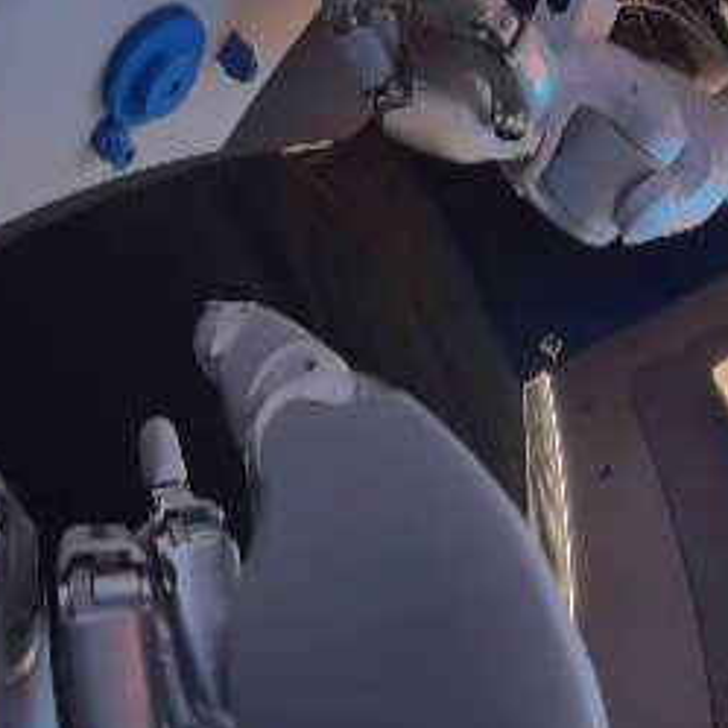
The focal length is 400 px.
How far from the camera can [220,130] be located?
1.052ft

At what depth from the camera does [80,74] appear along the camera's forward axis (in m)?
0.140

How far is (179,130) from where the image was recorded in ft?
0.860

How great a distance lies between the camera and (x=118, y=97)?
0.537ft

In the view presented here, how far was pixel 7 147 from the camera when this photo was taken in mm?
126

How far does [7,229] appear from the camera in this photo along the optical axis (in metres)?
0.162

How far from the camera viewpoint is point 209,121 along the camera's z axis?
29.1 cm

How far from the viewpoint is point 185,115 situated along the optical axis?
0.253 m
